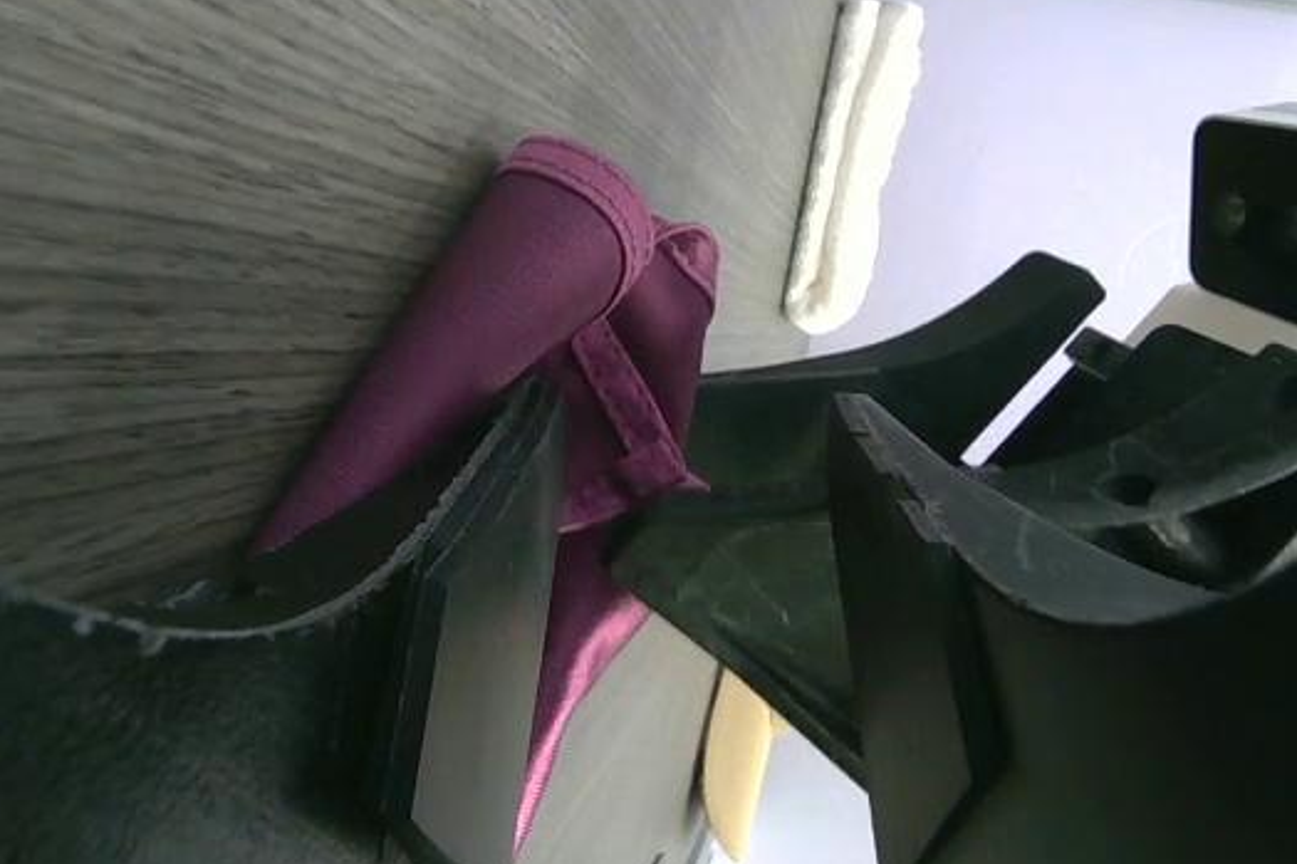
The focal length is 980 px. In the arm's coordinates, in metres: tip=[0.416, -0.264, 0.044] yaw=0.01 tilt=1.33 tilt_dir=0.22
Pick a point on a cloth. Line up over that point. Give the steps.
Cloth: at (565, 283)
Going straight down, the gripper lands at: (669, 405)
Offset right in the image: about -0.010 m
Offset up in the image: about 0.029 m
Image right, in the arm's axes = (cos(yaw), sin(yaw)) = (cos(0.01), sin(0.01)) = (1.000, 0.010)
Image up, in the arm's axes = (-sin(yaw), cos(yaw)) = (-0.010, 1.000)
Move = offset right * image right + offset up * image up = -0.010 * (1.000, 0.010) + 0.029 * (-0.010, 1.000) = (-0.010, 0.029) m
New position = tip + move = (0.416, -0.264) + (-0.010, 0.029) = (0.406, -0.235) m
Length of the move = sqrt((-0.010)^2 + 0.029^2) = 0.031 m
Lined up before the move (within 0.02 m)? 0.031 >= 0.02, so no
